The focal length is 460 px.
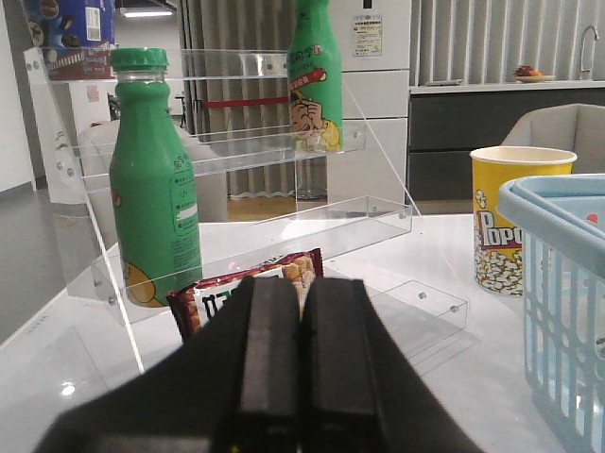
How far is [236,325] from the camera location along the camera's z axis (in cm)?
9.2

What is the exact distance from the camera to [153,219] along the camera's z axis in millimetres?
364

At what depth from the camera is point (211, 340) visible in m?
0.085

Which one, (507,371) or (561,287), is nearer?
(561,287)

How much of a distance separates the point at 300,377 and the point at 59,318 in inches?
23.56

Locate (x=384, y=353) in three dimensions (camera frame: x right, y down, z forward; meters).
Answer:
(0.015, 0.027, 0.085)

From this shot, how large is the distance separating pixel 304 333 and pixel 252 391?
23 millimetres

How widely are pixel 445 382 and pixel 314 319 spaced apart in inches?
15.51

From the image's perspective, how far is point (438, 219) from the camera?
92.2 cm

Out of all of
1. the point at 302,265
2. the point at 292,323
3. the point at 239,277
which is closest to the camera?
the point at 292,323

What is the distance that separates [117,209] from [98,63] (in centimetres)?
17.5

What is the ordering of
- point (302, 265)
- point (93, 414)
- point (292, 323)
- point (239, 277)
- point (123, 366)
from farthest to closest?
1. point (123, 366)
2. point (302, 265)
3. point (239, 277)
4. point (292, 323)
5. point (93, 414)

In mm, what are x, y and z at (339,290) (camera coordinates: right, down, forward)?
(8, 20, 107)

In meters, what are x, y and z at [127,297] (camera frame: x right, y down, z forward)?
(-0.142, 0.075, 0.376)

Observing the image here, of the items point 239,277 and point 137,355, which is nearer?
point 137,355

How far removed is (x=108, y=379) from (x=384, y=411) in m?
0.460

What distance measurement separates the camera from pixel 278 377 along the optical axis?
0.078m

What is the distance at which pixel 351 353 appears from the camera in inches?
3.27

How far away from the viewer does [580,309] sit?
12.03 inches

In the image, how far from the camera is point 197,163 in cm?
42.6

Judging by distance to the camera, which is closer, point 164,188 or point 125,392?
point 125,392

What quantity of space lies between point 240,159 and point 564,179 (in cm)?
30.0

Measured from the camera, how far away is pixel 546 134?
1627mm
